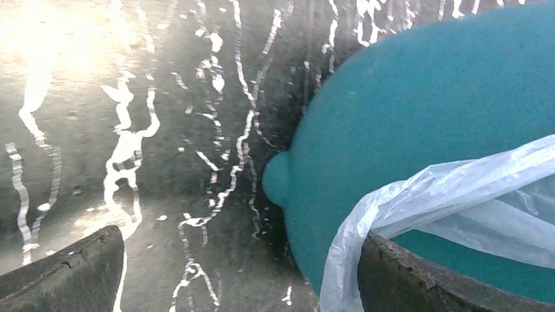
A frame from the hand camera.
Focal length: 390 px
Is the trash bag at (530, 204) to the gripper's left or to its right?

Right, judging by the image.

